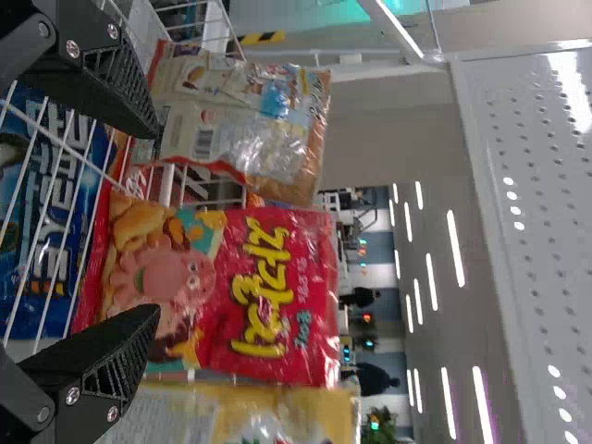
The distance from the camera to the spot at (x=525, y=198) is 352 mm.
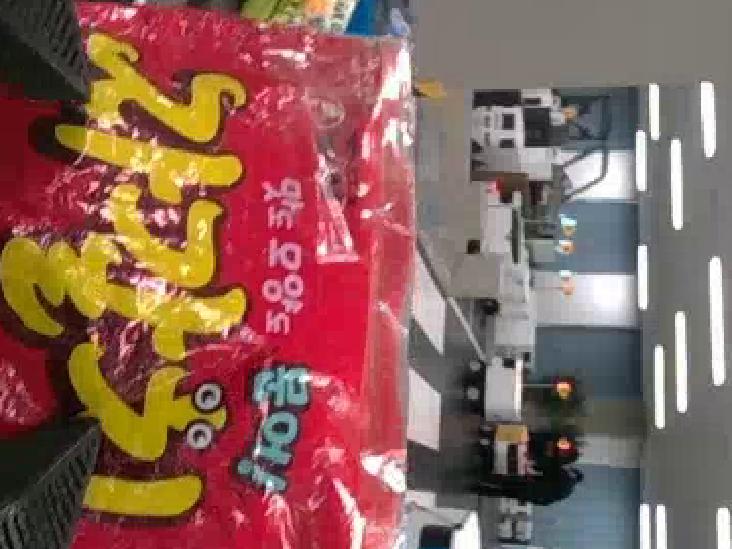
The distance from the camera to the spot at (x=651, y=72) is 2126 mm.
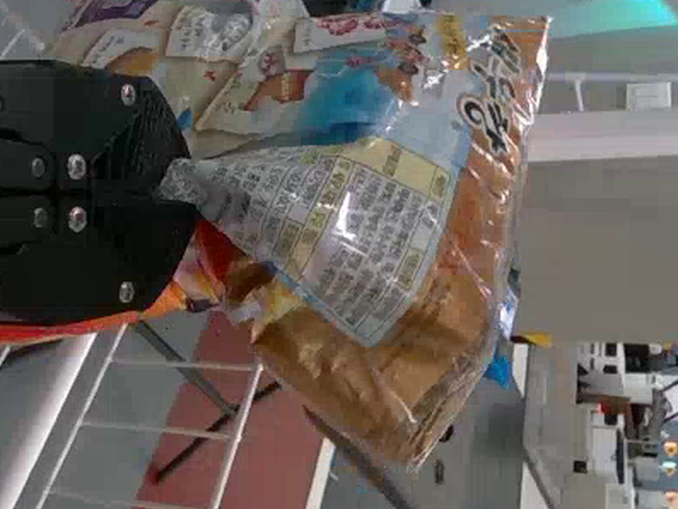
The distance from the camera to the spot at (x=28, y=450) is 298 mm.
